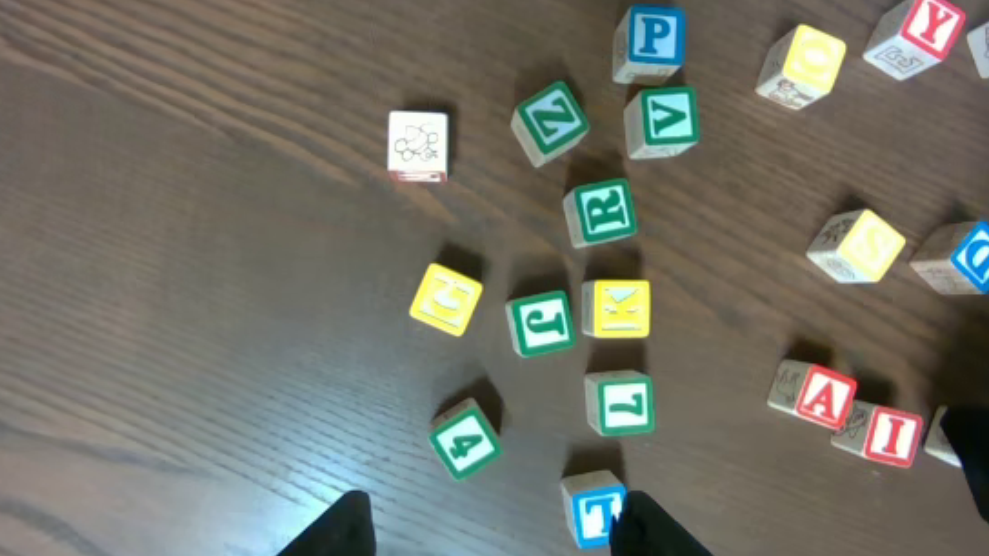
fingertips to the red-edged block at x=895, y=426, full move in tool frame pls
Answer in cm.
Right by 22.5 cm, down by 12.5 cm, forward by 19.5 cm.
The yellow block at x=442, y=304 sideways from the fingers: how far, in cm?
Left by 2.4 cm.
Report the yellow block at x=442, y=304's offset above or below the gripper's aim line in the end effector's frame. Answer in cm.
Down by 5.7 cm.
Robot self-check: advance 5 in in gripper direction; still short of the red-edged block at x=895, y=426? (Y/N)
Y.
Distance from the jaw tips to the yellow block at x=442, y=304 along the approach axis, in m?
About 0.207 m.
